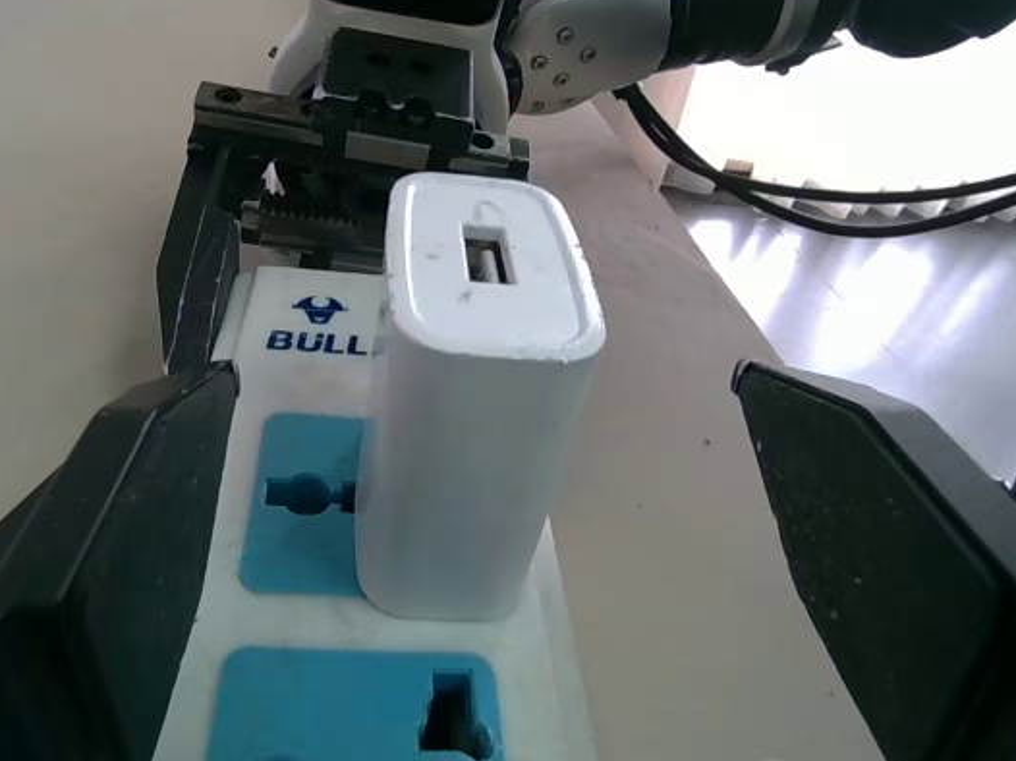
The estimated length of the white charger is 6.4 centimeters.
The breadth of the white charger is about 2.3 centimeters.
